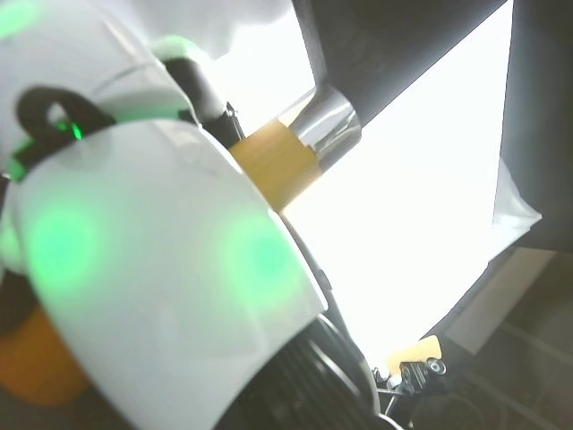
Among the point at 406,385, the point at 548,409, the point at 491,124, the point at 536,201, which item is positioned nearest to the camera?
the point at 406,385

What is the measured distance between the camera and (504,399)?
1.615m

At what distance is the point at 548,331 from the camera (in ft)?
5.510

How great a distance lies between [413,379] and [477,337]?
5.966 feet

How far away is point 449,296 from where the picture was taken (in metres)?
0.653

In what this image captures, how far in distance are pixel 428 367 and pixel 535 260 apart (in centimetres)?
211.8

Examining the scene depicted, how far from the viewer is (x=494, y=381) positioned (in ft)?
5.486

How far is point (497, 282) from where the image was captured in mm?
1879

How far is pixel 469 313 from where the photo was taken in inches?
73.03

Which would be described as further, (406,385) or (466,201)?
(466,201)

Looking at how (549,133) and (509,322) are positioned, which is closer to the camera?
(549,133)

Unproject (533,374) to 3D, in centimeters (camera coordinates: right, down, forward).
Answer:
(132.4, 74.7, 161.4)

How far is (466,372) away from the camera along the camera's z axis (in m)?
1.746

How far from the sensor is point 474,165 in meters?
0.492

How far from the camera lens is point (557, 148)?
1.697 feet

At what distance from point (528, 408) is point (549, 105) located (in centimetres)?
177.9

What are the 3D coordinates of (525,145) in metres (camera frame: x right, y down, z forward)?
(0.413, -0.173, 0.522)

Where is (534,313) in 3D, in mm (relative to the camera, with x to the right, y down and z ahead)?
(1432, 436, 1743)

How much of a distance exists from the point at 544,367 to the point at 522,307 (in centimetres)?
34.2

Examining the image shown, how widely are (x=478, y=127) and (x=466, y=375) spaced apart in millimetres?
1779

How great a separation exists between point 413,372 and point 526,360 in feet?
6.132

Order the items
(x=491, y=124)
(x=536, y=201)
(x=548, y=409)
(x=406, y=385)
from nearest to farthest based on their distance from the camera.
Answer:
(x=406, y=385) → (x=491, y=124) → (x=536, y=201) → (x=548, y=409)

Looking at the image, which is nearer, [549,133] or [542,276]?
[549,133]
